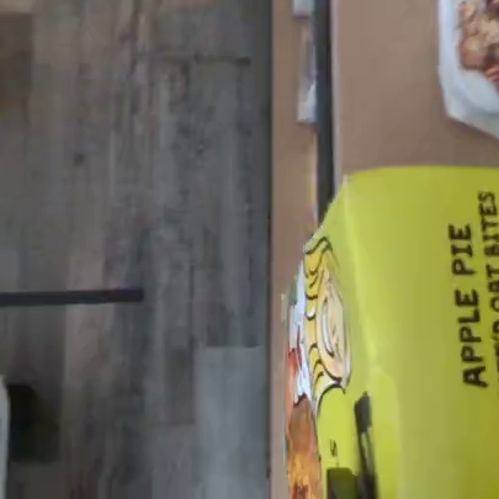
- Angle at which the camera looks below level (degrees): 79
